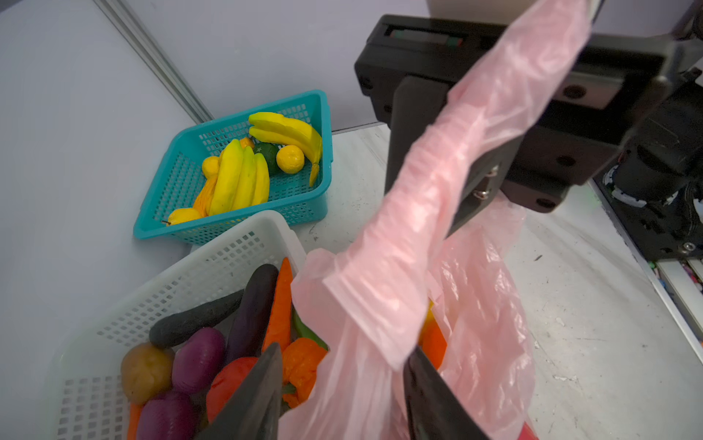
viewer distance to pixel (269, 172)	54 cm
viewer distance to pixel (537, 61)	6 cm
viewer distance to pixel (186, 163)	54 cm
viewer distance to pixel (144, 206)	44 cm
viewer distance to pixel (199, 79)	55 cm
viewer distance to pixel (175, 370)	31 cm
